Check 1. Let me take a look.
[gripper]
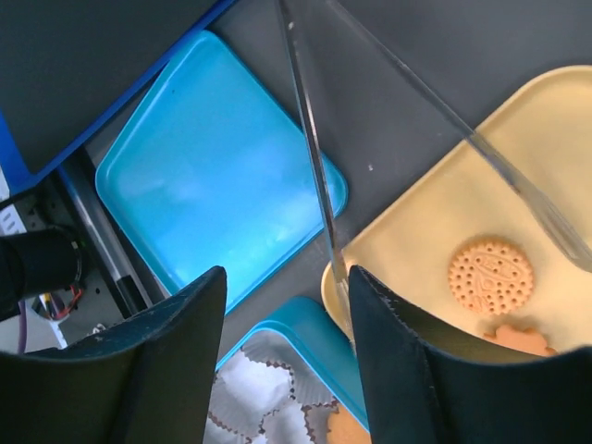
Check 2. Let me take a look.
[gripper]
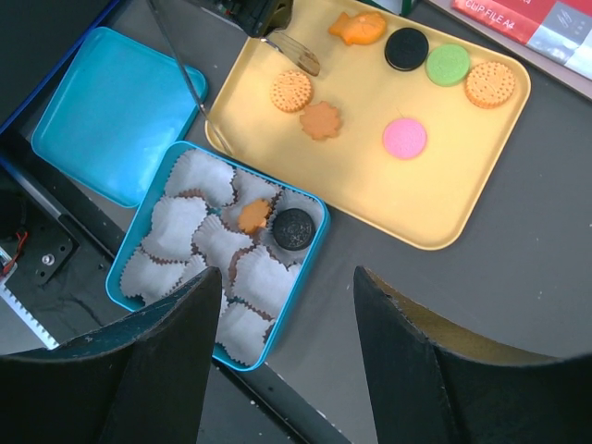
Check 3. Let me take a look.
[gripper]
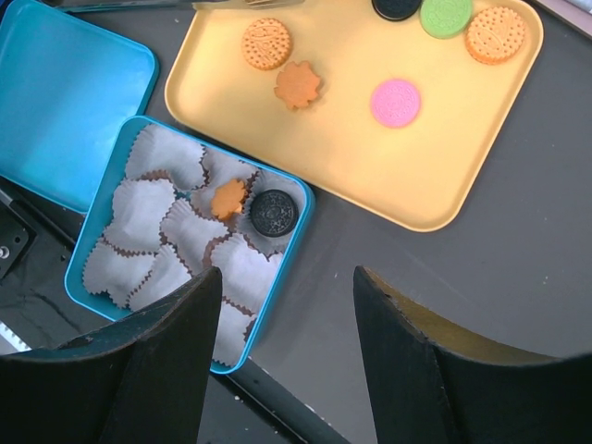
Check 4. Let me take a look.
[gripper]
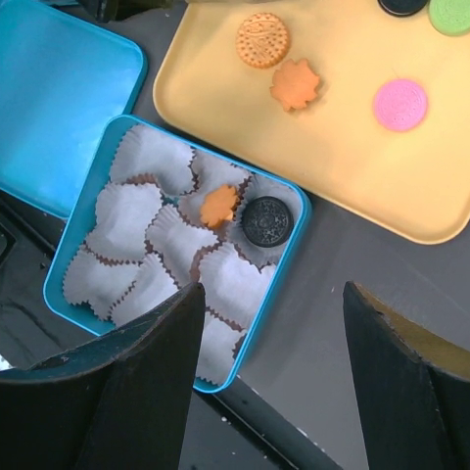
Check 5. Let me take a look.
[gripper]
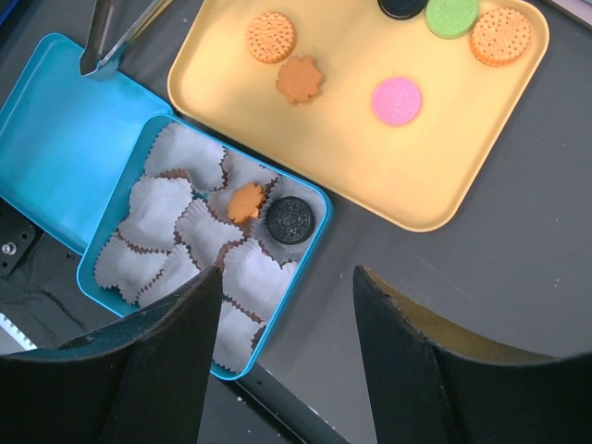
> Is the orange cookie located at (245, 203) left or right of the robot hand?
Left, no doubt.
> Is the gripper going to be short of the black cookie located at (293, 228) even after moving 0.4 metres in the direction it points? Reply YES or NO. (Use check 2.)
NO
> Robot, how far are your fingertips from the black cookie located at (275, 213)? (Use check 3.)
0.194 metres away.
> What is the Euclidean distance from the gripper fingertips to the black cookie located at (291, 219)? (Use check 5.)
I estimate 0.198 metres.
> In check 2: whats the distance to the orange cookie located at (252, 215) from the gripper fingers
roughly 0.237 metres
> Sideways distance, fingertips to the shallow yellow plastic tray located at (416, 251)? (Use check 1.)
Close to 0.087 metres to the right.
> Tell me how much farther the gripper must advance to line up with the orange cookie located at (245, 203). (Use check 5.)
The orange cookie located at (245, 203) is 0.157 metres ahead.
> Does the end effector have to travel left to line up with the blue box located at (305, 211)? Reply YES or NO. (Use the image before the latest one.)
NO
